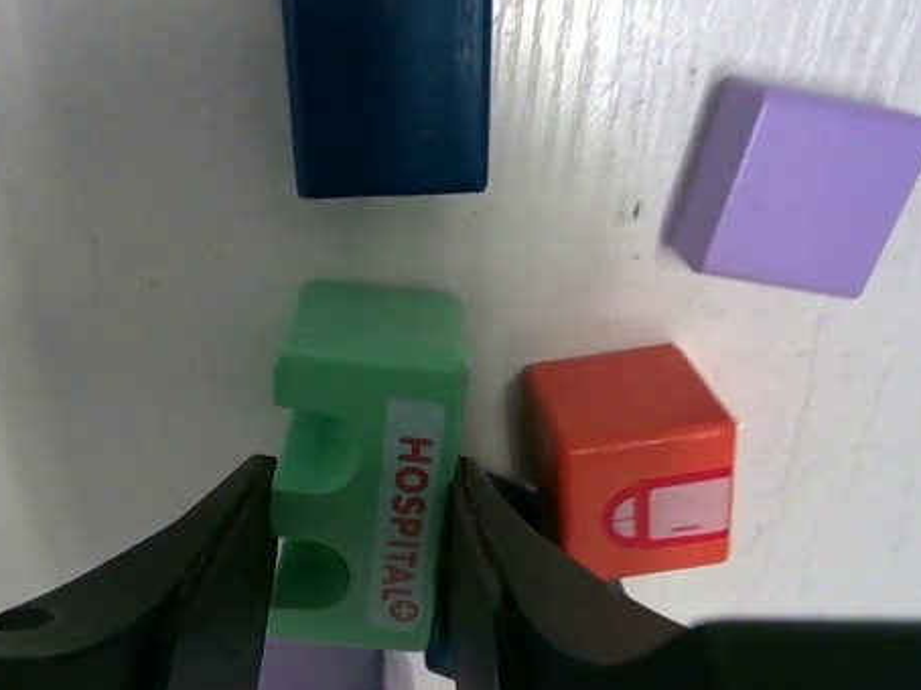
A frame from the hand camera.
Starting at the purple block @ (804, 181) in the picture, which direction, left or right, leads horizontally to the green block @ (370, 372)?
Left.
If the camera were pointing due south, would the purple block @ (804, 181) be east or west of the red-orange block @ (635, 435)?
West.
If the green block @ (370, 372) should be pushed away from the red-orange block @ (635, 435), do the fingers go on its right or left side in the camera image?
Right.
